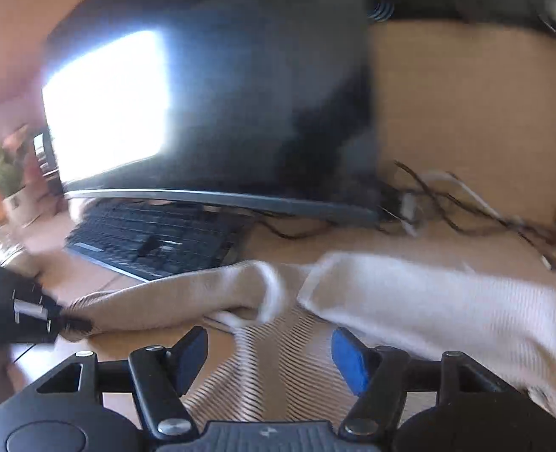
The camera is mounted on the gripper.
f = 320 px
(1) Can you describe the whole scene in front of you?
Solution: A light, finely striped cloth lies rumpled across a desk, and a dark gripper at the left edge is at one end of it. Behind it are a black monitor with a bright reflection on its screen, a black keyboard and some loose cables. My own black gripper with blue pads is at the bottom of the view.
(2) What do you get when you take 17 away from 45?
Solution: 28
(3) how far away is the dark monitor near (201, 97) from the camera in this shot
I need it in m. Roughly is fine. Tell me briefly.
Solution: Depth: 0.35 meters.
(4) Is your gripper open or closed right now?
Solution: It is open.
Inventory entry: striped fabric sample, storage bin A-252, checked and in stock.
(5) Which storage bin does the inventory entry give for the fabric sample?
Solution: The entry gives storage bin A-252.
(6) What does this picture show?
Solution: It shows a rumpled light cloth on a desk in front of a black monitor and keyboard, seen from above my gripper.
